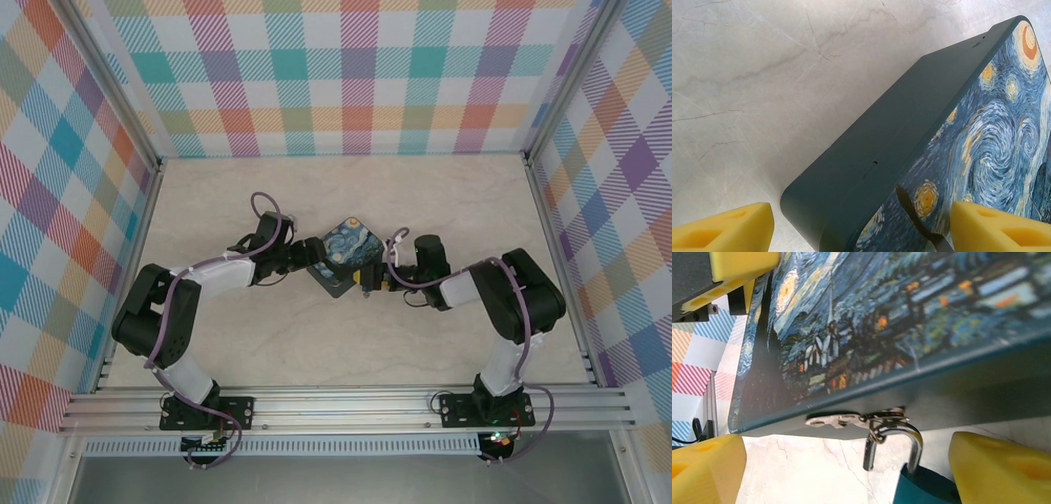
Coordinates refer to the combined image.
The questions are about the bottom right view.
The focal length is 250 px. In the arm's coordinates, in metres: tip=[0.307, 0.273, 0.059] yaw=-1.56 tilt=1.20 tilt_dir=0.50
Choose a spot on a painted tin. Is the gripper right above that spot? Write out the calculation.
Painted tin: at (909, 292)
Going straight down, the gripper lands at: (926, 455)
Error right in the image ≈ 0.053 m, after correcting for the viewing angle (in raw pixels, the point is left of the landing spot)
Error up in the image ≈ 0.021 m
Image right, in the arm's axes = (cos(yaw), sin(yaw)) = (cos(-1.56), sin(-1.56)) = (0.011, -1.000)
Image up, in the arm's axes = (-sin(yaw), cos(yaw)) = (1.000, 0.011)
Move = error right * image right + error up * image up = 0.053 * (0.011, -1.000) + 0.021 * (1.000, 0.011) = (0.022, -0.053) m
Goal = tip + move = (0.307, 0.273) + (0.022, -0.053) = (0.329, 0.220) m
Length of the move = sqrt(0.022^2 + (-0.053)^2) = 0.057 m
Lined up (within 0.02 m)? 0.057 >= 0.02, so no
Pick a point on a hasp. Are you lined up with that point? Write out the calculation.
Hasp: at (845, 420)
Going straight down, the gripper lands at: (926, 455)
Error right in the image ≈ 0.015 m, after correcting for the viewing angle (in raw pixels, the point is left of the landing spot)
Error up in the image ≈ 0.005 m
Image right, in the arm's axes = (cos(yaw), sin(yaw)) = (cos(-1.56), sin(-1.56)) = (0.011, -1.000)
Image up, in the arm's axes = (-sin(yaw), cos(yaw)) = (1.000, 0.011)
Move = error right * image right + error up * image up = 0.015 * (0.011, -1.000) + 0.005 * (1.000, 0.011) = (0.005, -0.015) m
Goal = tip + move = (0.307, 0.273) + (0.005, -0.015) = (0.312, 0.258) m
Length of the move = sqrt(0.005^2 + (-0.015)^2) = 0.016 m
Lined up (within 0.02 m)? 0.016 < 0.02, so yes
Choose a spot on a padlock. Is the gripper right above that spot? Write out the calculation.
Padlock: at (923, 490)
Going straight down, the gripper lands at: (926, 455)
Error right in the image ≈ 0.014 m
Error up in the image ≈ -0.014 m
Image right, in the arm's axes = (cos(yaw), sin(yaw)) = (cos(-1.56), sin(-1.56)) = (0.011, -1.000)
Image up, in the arm's axes = (-sin(yaw), cos(yaw)) = (1.000, 0.011)
Move = error right * image right + error up * image up = 0.014 * (0.011, -1.000) + (-0.014) * (1.000, 0.011) = (-0.014, -0.014) m
Goal = tip + move = (0.307, 0.273) + (-0.014, -0.014) = (0.293, 0.259) m
Length of the move = sqrt((-0.014)^2 + (-0.014)^2) = 0.01980 m
Lined up (within 0.02 m)? 0.01980 < 0.02, so yes
